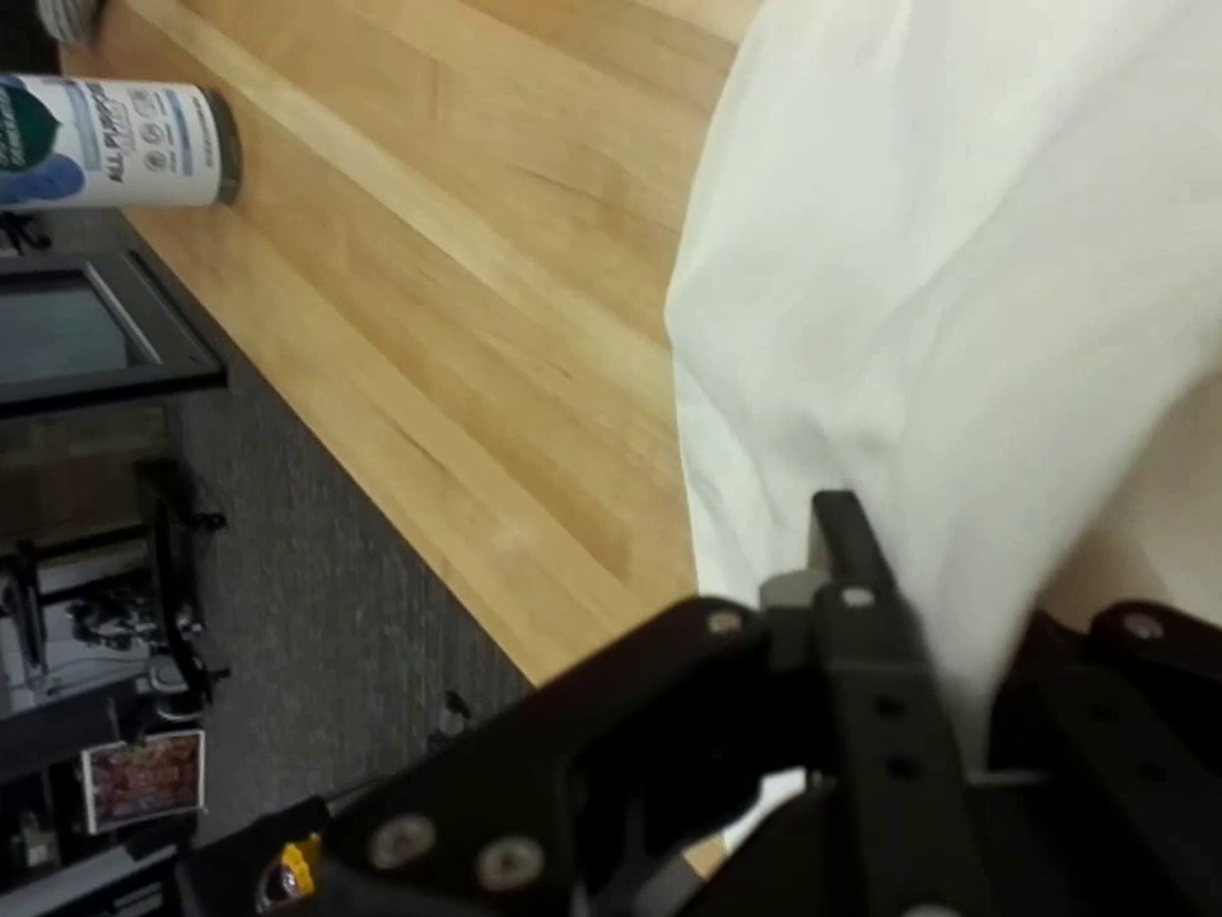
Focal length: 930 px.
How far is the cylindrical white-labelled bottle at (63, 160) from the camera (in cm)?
49.7
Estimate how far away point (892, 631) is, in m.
0.118
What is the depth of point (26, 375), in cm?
303.4
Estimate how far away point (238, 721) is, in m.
4.124
